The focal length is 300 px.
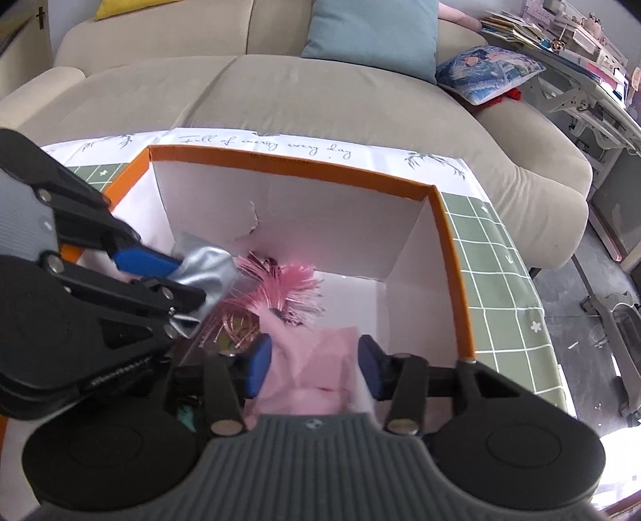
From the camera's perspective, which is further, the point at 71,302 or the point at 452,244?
the point at 452,244

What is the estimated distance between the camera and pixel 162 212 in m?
0.23

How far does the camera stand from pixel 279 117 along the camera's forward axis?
0.48 metres

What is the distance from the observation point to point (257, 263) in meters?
0.25

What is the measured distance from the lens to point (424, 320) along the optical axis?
0.557ft

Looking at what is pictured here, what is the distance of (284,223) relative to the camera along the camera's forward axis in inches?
8.96

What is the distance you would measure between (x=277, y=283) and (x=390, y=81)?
0.71 m

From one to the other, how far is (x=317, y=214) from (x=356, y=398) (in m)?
0.13

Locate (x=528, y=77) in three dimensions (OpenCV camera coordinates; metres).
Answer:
(0.652, -0.594, 0.601)

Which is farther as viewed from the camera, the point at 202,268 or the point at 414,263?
the point at 414,263

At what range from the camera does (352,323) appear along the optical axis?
0.24m

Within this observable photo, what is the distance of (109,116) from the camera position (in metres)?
0.46

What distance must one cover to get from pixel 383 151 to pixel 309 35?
636 mm

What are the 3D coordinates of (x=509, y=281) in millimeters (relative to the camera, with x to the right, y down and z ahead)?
(223, 12, 296)

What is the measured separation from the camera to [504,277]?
11.77 inches

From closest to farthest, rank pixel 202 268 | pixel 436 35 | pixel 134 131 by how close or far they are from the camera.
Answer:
pixel 202 268
pixel 134 131
pixel 436 35

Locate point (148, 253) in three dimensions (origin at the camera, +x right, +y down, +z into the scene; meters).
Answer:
(-0.088, -0.009, 0.140)

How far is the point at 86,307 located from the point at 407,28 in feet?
3.48

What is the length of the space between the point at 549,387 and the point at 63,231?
0.39m

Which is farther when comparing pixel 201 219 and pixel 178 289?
pixel 201 219

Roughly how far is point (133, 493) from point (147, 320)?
2.84 inches

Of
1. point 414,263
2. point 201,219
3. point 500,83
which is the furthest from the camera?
point 500,83

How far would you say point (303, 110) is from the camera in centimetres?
49.8
